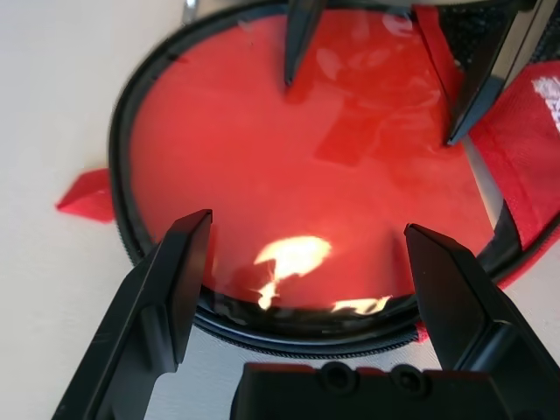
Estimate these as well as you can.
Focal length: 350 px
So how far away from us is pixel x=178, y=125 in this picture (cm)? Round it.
~16 centimetres
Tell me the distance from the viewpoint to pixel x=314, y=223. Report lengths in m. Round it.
~0.15 metres
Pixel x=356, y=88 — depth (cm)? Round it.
~18 centimetres
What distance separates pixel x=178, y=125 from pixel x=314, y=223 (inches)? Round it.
~3 inches
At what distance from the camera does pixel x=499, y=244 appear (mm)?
~149 millimetres
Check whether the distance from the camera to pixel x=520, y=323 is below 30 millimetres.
No
